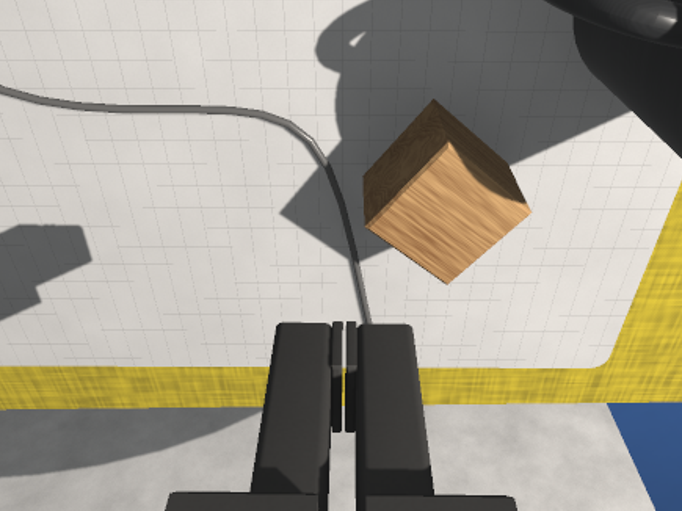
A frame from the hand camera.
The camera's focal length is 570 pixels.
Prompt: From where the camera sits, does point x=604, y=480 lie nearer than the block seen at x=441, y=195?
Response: No

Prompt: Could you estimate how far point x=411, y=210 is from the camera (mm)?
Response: 228

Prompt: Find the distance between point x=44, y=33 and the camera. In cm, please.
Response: 23.8

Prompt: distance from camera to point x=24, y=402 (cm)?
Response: 37.1

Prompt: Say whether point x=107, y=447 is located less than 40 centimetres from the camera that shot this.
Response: No

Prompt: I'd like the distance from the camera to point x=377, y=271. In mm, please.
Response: 305

